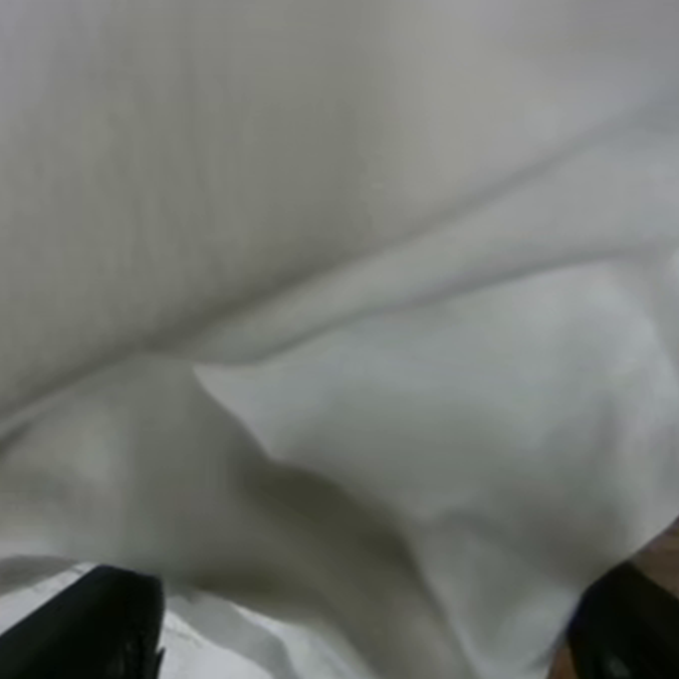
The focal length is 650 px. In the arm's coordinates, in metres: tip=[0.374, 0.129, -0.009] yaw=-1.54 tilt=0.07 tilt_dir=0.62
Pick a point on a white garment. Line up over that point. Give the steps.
White garment: pixel (274, 282)
Where the gripper would land: (376, 572)
Offset right in the image ≈ -0.013 m
Offset up in the image ≈ 0.043 m
Image right, in the arm's axes = (cos(yaw), sin(yaw)) = (cos(-1.54), sin(-1.54)) = (0.031, -1.000)
Image up, in the arm's axes = (-sin(yaw), cos(yaw)) = (1.000, 0.031)
Move = offset right × image right + offset up × image up = -0.013 × (0.031, -1.000) + 0.043 × (1.000, 0.031) = (0.043, 0.014) m
New position = tip + move = (0.374, 0.129) + (0.043, 0.014) = (0.417, 0.143) m
Distance to move = √(0.043² + 0.014²) = 0.045 m
Lined up already (within 0.02 m)? 0.045 ≥ 0.02, so no
